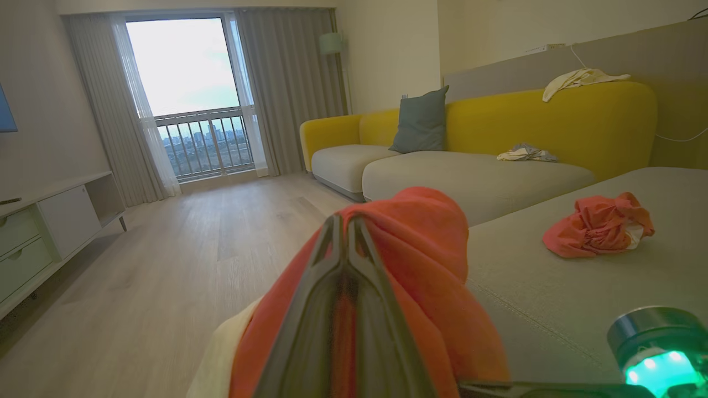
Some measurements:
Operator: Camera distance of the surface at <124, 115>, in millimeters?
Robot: 2709 mm
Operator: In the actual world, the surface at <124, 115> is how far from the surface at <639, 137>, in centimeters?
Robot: 392.0 cm
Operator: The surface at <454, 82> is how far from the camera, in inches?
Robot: 77.8 in
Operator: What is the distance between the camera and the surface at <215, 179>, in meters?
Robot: 3.314 m
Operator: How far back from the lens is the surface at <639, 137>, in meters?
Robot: 1.033 m
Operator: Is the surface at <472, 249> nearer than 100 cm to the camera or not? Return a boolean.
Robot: True
